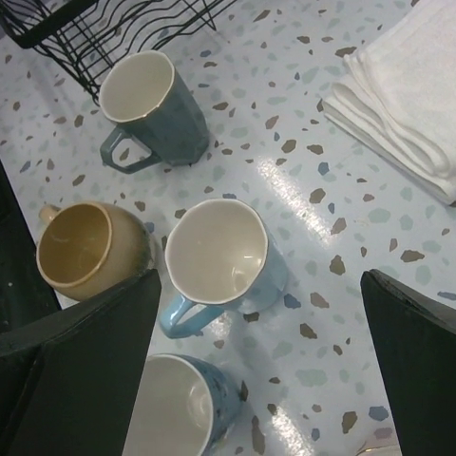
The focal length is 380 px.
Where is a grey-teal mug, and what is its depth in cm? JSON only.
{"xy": [145, 97], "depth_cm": 39.1}
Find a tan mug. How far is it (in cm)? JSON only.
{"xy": [93, 246], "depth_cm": 40.3}
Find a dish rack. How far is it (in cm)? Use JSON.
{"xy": [85, 35], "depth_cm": 56.3}
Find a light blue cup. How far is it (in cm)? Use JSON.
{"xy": [226, 265], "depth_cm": 35.6}
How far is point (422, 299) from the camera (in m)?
0.108
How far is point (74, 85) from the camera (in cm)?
55.4
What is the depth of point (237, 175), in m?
0.427
